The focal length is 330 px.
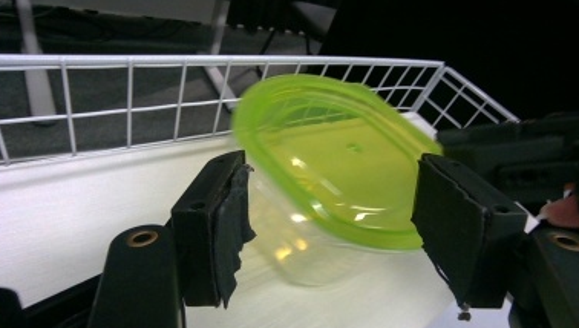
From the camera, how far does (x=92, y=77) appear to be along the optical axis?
1.500 meters

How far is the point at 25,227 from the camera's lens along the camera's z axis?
0.141 meters

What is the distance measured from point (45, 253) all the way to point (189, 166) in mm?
75

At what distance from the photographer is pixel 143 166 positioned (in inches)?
6.96

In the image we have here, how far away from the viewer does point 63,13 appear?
5.476 ft

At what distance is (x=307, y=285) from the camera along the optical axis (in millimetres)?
161

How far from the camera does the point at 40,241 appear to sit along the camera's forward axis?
5.51 inches

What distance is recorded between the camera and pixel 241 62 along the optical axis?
0.189 m

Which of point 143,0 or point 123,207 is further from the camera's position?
point 143,0

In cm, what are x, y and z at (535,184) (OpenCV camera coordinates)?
(8.8, 0.7, 11.4)

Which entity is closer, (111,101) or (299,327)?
(299,327)

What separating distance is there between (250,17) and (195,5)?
0.699m

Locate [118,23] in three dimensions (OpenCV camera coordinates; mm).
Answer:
(-893, -735, 1775)

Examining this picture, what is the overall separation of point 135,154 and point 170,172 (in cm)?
2.1

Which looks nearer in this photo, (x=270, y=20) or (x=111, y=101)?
(x=111, y=101)

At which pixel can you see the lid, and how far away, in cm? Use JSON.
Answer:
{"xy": [337, 155], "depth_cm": 16.3}

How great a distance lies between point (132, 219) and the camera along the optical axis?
15.7cm

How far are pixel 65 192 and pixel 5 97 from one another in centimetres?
150.1

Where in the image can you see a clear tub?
(299, 244)
